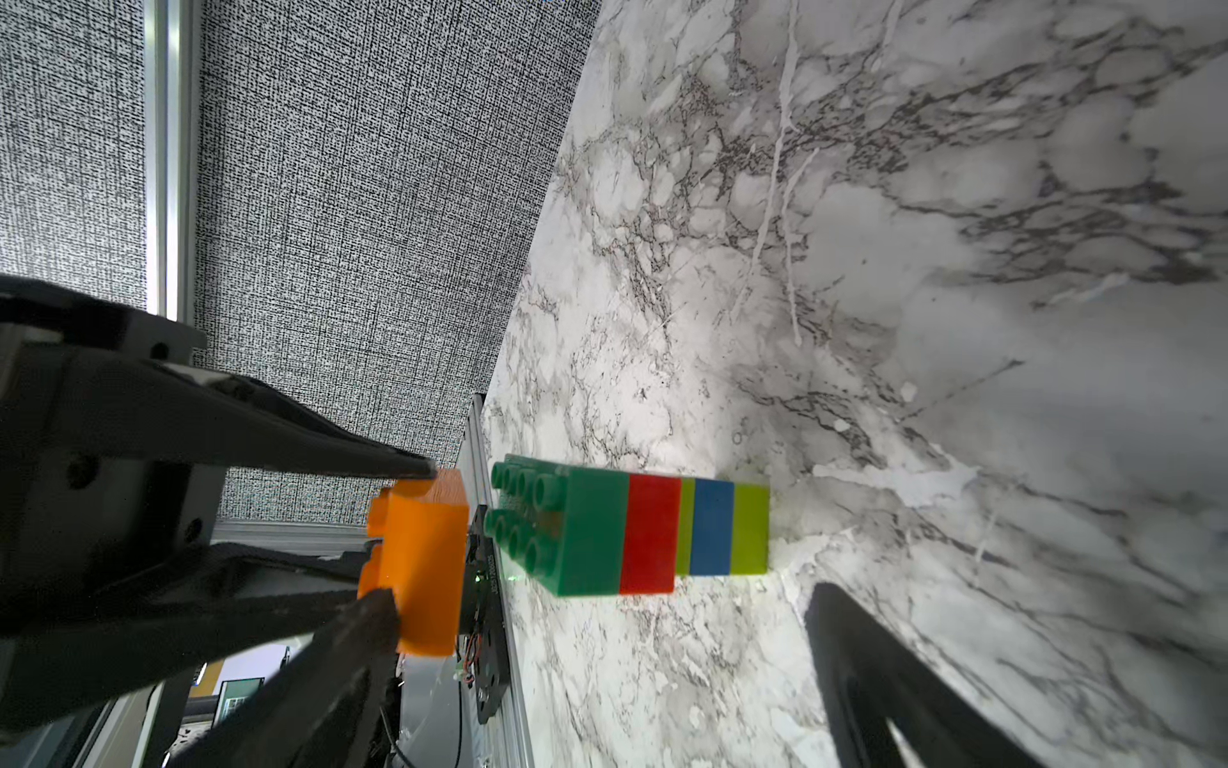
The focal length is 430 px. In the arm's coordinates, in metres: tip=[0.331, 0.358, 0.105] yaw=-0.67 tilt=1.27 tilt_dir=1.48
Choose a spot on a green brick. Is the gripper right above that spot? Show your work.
Green brick: pixel (752, 497)
Going straight down, the gripper lands at: (858, 615)
Gap right in the image ≈ -0.024 m
Gap up in the image ≈ 0.037 m
Image right, in the arm's axes = (cos(yaw), sin(yaw)) = (cos(-0.67), sin(-0.67)) = (0.784, -0.621)
Image up, in the arm's axes = (-sin(yaw), cos(yaw)) = (0.621, 0.784)
Move = gap right · image right + gap up · image up = -0.024 · (0.784, -0.621) + 0.037 · (0.621, 0.784) = (0.004, 0.044) m
New position = tip + move = (0.331, 0.358) + (0.004, 0.044) = (0.335, 0.402) m
Length of the move = √(0.004² + 0.044²) = 0.044 m
Lined up (within 0.02 m)? 0.044 ≥ 0.02, so no
